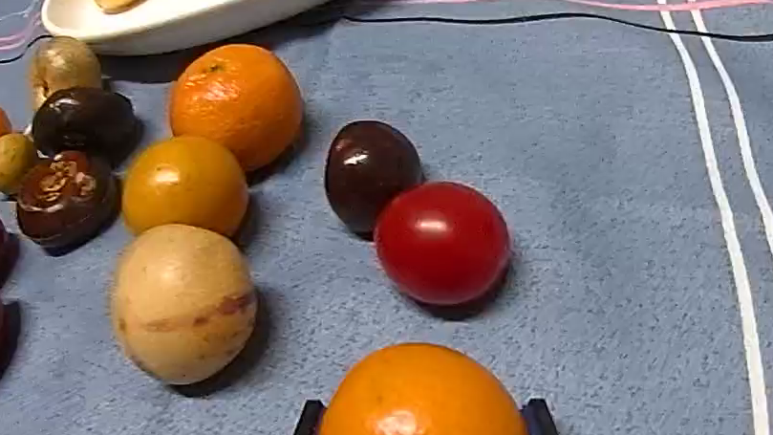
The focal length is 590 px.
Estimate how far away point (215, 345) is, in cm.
12.9
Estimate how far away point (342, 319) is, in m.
0.152
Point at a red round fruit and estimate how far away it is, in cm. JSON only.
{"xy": [440, 242], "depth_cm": 13.4}
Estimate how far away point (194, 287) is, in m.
0.123
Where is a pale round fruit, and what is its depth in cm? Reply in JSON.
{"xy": [185, 297], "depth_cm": 12.2}
